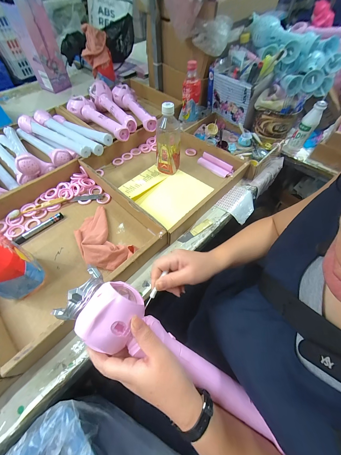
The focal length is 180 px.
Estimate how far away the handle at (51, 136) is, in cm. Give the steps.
Edge pixels: (18, 119), (88, 156)
Real span ≈ 24.8 cm
Apparent span = √((88 − 18)² + (156 − 119)²) = 79 px
Depth = focal length × real span ÷ apparent span = 180 × 24.8 ÷ 79 = 56.5 cm
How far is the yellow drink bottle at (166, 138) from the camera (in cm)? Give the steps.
Edge pixels: (168, 101), (168, 175)
Real span ≈ 21.0 cm
Apparent span = 175 − 101 = 74 px
Depth = focal length × real span ÷ apparent span = 180 × 21.0 ÷ 74 = 51.1 cm
